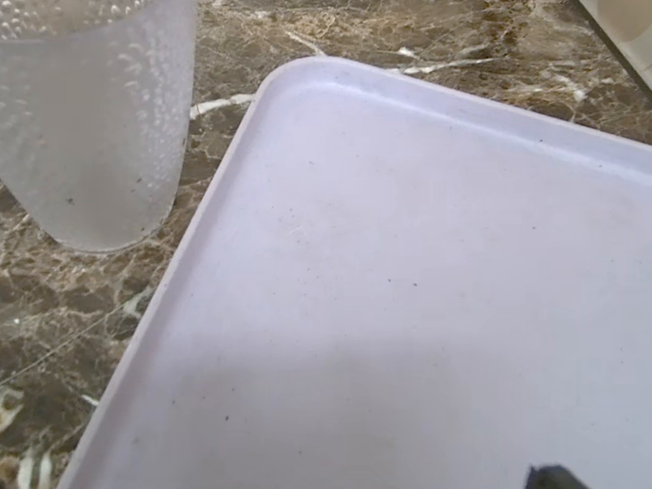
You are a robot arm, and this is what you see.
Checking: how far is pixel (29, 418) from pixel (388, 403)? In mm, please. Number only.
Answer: 113
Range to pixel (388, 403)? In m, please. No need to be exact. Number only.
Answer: 0.18
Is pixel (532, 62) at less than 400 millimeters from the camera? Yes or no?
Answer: Yes.
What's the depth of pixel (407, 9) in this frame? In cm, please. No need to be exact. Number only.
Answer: 31
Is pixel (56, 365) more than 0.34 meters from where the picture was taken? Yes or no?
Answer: No.
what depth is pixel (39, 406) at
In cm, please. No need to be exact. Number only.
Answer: 16
